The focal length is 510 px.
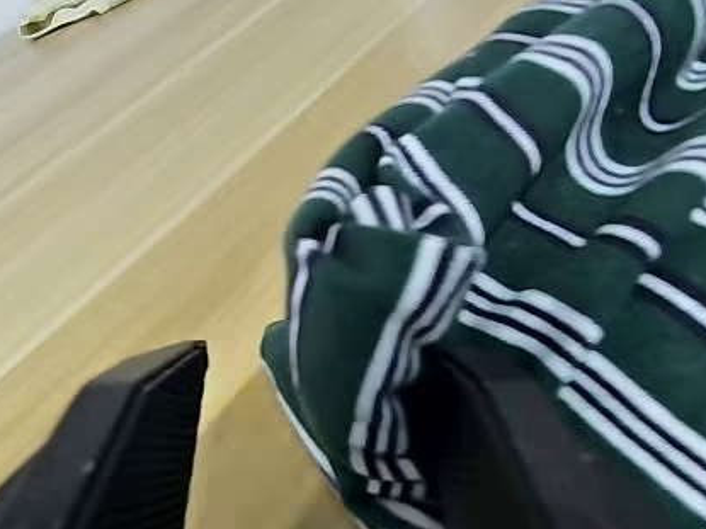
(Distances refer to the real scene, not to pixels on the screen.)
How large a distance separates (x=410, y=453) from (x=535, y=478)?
0.029m

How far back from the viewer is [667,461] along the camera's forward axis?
9.1 cm

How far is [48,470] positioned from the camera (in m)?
0.056

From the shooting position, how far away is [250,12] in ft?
1.201

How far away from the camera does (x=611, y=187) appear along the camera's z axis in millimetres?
118

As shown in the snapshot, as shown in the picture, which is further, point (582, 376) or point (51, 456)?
point (582, 376)

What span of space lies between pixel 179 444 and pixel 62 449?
21 mm

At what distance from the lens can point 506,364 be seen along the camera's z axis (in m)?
0.077

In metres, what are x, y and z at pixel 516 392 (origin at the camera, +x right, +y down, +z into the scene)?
(0.022, 0.017, 0.071)

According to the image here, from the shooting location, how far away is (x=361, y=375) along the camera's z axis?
75mm

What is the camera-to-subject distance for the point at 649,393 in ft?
0.320

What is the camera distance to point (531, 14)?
169 millimetres

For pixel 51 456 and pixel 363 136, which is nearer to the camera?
pixel 51 456

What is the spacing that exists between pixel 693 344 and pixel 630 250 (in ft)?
0.067

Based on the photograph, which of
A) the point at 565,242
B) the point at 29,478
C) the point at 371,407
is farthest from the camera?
the point at 565,242

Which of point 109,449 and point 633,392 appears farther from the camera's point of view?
point 633,392

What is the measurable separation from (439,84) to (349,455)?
0.099m

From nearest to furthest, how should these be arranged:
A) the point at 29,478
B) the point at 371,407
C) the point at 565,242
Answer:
the point at 29,478, the point at 371,407, the point at 565,242

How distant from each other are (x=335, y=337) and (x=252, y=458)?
0.195 ft

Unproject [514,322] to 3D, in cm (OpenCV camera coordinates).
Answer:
(3.2, 1.2, 10.5)

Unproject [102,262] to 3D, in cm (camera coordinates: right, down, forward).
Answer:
(-10.2, -0.1, 20.0)

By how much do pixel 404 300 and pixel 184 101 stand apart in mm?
265

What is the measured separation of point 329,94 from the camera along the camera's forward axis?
0.250m
